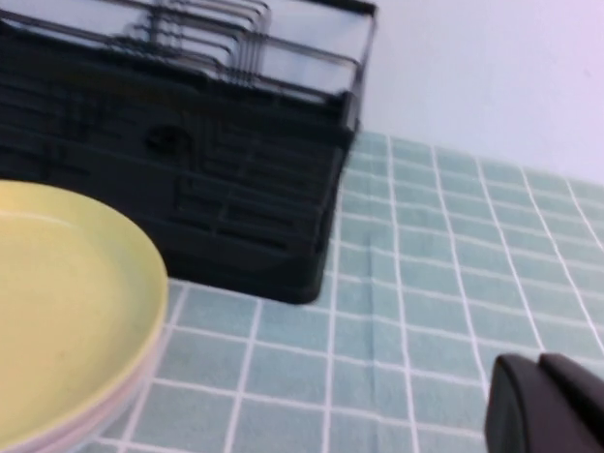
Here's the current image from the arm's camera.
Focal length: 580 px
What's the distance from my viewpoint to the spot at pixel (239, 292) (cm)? 40.0 cm
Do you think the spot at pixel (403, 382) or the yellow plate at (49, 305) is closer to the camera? the yellow plate at (49, 305)
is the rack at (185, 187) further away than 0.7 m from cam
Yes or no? no
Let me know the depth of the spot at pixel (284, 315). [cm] 39.2 cm
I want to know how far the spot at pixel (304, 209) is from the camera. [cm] 47.6 cm
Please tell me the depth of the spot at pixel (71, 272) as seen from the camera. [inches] 13.0 in
